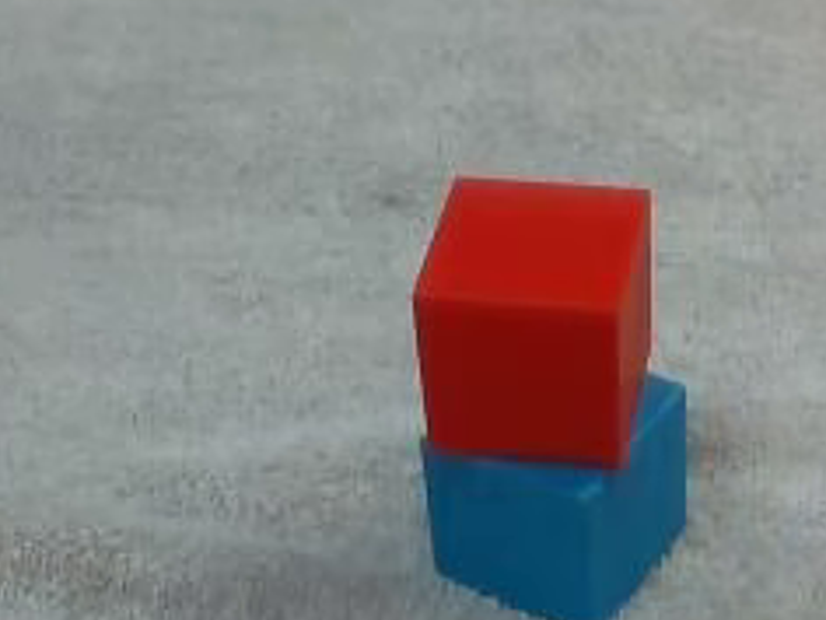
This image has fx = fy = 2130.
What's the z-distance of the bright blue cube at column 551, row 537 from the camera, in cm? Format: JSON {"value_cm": 42.4}
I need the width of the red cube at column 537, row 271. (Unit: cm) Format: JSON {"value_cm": 4.6}
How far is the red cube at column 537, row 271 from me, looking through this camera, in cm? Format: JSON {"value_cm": 40.0}
